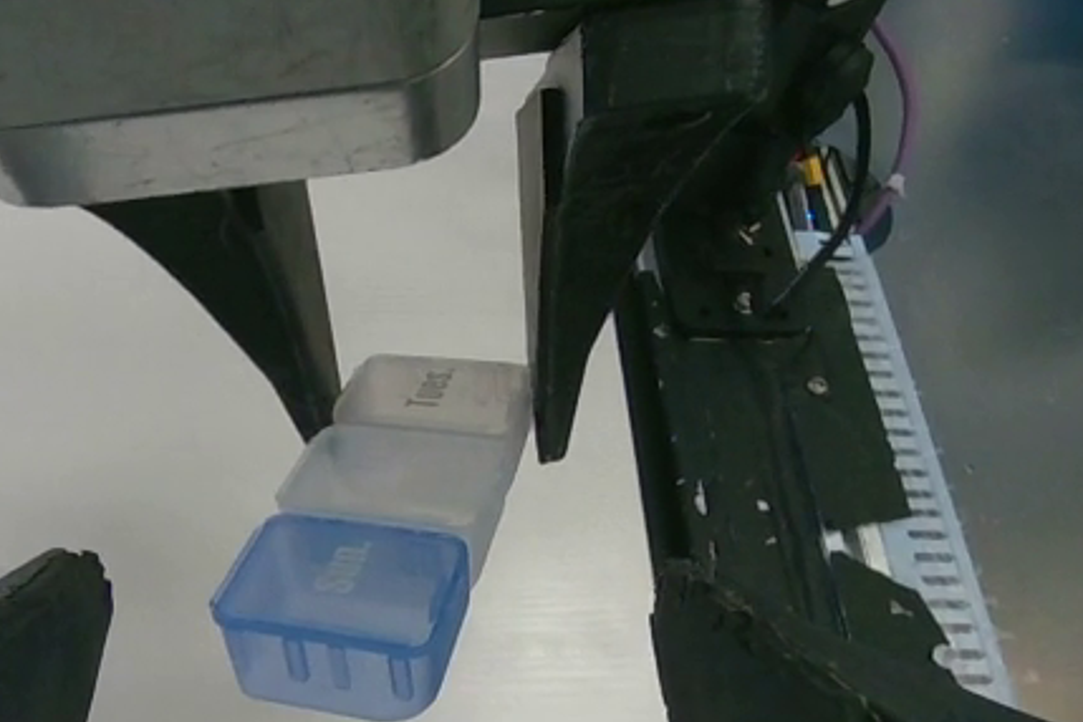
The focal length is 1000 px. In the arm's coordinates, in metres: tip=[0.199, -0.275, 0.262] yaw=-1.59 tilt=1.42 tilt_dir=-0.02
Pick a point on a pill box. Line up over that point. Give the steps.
Pill box: pixel (337, 614)
Where the gripper would land: (376, 578)
Offset right in the picture ≈ -0.006 m
Offset up in the picture ≈ 0.000 m
Picture right, in the arm's axes = (cos(yaw), sin(yaw)) = (cos(-1.59), sin(-1.59)) = (-0.019, -1.000)
Picture up, in the arm's axes = (-sin(yaw), cos(yaw)) = (1.000, -0.019)
Move = offset right × picture right + offset up × picture up = -0.006 × (-0.019, -1.000) + 0.000 × (1.000, -0.019) = (0.000, 0.006) m
Goal = tip + move = (0.199, -0.275) + (0.000, 0.006) = (0.199, -0.269) m
Distance to move = √(0.000² + 0.006²) = 0.006 m
Lined up to begin with (within 0.02 m)? 0.006 < 0.02, so yes
